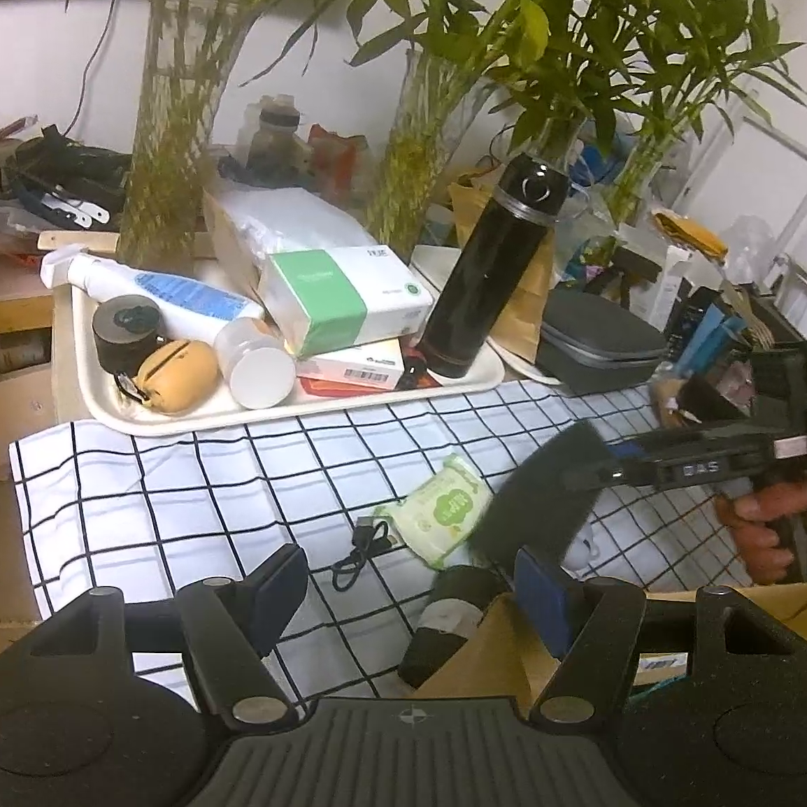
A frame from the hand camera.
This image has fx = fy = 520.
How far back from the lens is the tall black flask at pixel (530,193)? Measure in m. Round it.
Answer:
0.41 meters.
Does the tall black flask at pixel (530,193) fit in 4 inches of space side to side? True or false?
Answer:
True.
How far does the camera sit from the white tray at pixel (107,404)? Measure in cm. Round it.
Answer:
34 centimeters.
